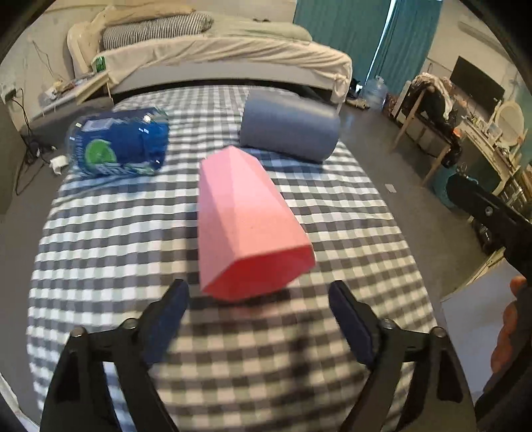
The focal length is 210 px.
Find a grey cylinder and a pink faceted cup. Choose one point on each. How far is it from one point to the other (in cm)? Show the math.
Grey cylinder: at (289, 128), depth ~ 18.8 cm
Pink faceted cup: at (246, 226), depth ~ 9.6 cm
Difference across the image ~ 10.6 cm
Depth difference = 18.8 - 9.6 = 9.2 cm
Distance = sqrt(difference across the image**2 + depth difference**2) = sqrt(10.6**2 + 9.2**2) = 14.0 cm
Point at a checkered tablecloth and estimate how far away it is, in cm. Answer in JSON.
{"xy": [100, 253], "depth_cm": 13.3}
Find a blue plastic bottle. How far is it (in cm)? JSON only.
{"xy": [120, 143], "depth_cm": 14.0}
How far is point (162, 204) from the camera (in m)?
0.169
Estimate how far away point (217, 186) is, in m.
0.119
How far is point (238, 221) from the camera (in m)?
0.097
